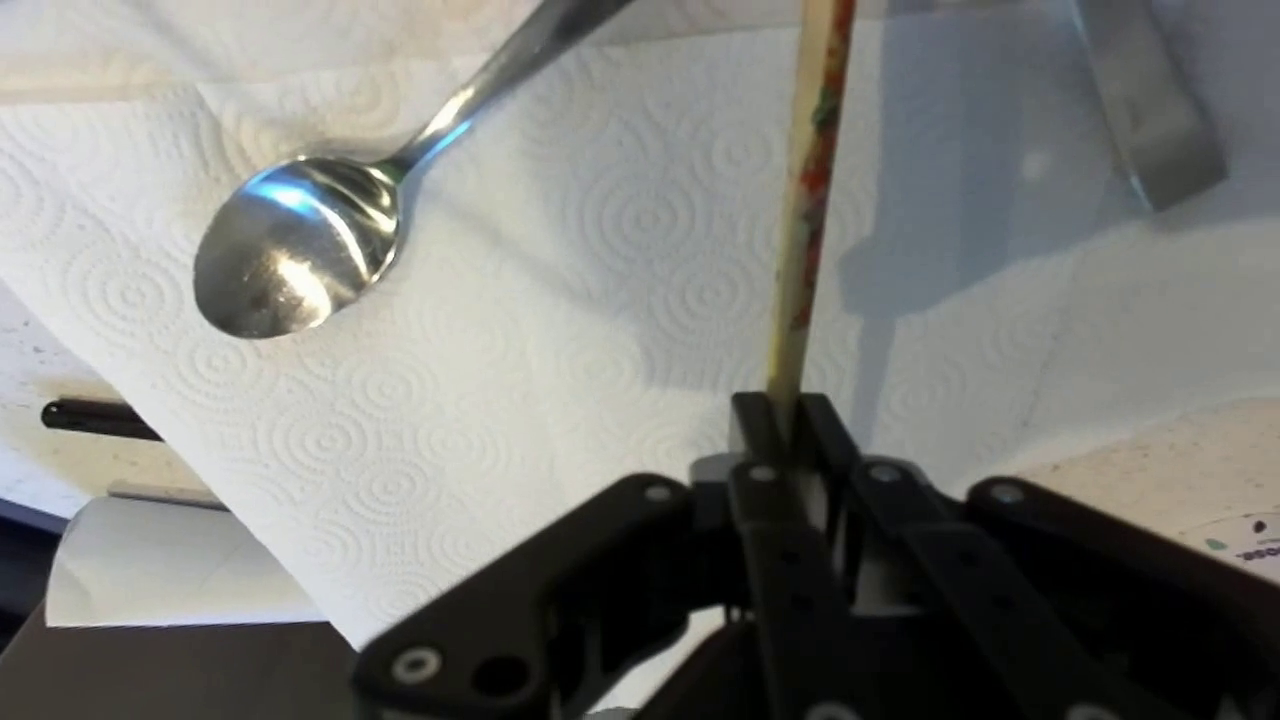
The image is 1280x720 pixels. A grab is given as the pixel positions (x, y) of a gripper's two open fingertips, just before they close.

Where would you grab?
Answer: [[195, 149], [374, 324]]

